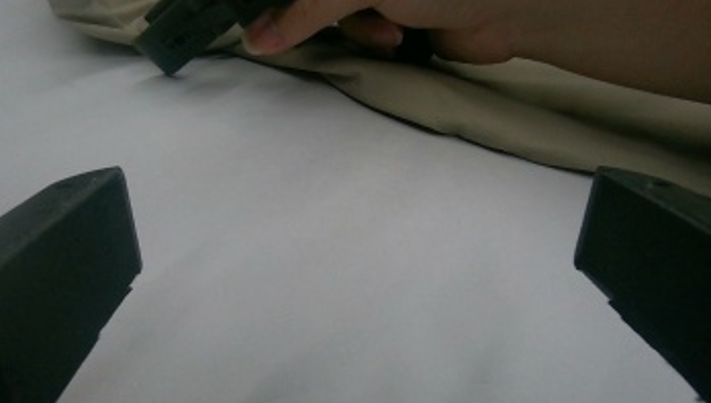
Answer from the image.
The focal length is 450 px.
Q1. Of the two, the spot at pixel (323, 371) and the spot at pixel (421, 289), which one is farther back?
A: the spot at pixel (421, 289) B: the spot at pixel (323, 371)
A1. A

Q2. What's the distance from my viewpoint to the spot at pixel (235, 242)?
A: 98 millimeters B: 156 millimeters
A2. B

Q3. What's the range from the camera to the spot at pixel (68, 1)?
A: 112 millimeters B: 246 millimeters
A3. B

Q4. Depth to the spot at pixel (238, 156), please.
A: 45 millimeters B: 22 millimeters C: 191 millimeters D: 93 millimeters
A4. C

